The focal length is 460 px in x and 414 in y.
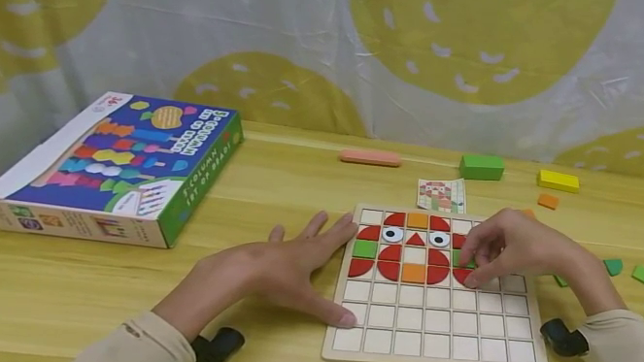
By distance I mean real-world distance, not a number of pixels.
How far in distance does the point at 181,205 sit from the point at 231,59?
24.6 cm

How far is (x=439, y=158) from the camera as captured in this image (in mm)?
690

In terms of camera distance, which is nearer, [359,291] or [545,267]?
[545,267]

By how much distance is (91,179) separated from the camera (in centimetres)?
57.6

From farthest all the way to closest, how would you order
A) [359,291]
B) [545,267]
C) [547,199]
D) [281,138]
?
[281,138] → [547,199] → [359,291] → [545,267]

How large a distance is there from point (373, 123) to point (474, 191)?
194 mm

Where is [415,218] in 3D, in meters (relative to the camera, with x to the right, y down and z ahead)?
(0.118, 0.055, 0.585)

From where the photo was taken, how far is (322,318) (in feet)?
1.546

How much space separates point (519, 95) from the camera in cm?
60.2

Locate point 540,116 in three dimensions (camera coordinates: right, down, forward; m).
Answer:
(0.316, -0.104, 0.620)

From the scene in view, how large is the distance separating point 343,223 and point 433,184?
5.91 inches

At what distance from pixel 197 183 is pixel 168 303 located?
218mm

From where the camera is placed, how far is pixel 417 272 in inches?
20.59

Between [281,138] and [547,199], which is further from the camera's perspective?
[281,138]

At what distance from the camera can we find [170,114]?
669mm

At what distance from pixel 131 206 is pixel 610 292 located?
487 millimetres

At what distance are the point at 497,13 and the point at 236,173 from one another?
0.408 m

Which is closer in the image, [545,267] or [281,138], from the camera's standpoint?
[545,267]

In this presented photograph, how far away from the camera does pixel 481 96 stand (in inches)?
24.42

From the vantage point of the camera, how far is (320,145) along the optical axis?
0.707 m

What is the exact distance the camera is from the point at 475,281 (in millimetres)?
500

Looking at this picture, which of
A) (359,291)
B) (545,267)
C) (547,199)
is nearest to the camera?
(545,267)

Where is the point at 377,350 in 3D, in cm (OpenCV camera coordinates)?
(5.5, 18.4, 45.8)
